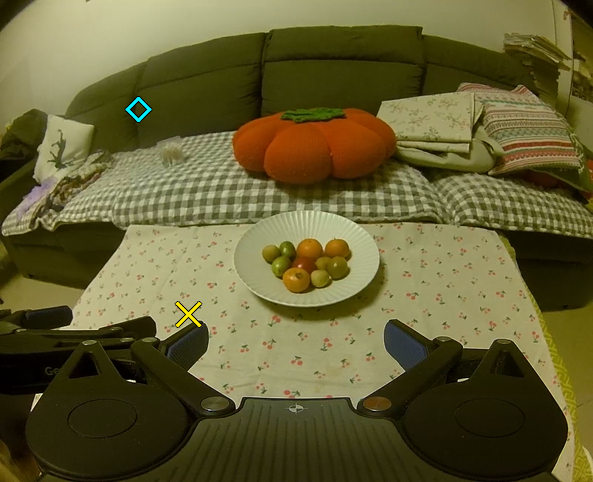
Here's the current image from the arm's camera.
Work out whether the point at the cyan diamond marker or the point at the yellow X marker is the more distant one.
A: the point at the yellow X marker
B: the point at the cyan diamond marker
B
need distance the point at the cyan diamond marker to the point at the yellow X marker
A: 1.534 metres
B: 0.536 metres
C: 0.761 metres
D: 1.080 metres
D
